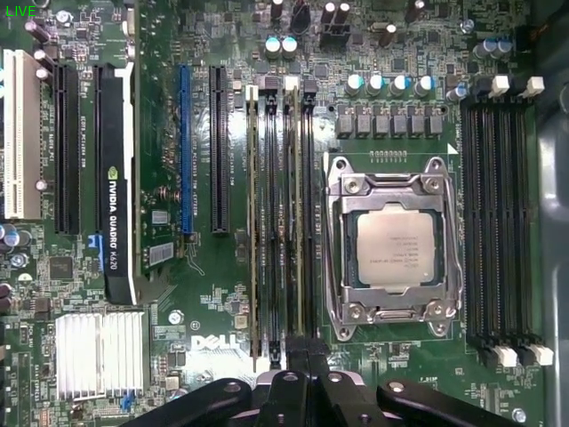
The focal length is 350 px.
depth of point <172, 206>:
6.5 inches.
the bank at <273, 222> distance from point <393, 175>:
2.8 inches.
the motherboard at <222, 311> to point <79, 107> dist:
5.4 inches.
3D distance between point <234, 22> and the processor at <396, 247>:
6.1 inches.
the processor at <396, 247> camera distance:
7.6 inches.
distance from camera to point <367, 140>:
7.9 inches.
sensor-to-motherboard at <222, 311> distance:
7.7 inches.
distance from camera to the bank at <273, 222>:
7.7 inches.
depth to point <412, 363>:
7.9 inches.
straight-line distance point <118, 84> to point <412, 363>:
7.9 inches.
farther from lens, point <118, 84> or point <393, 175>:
Point <393, 175>.
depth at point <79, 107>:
7.5 inches.
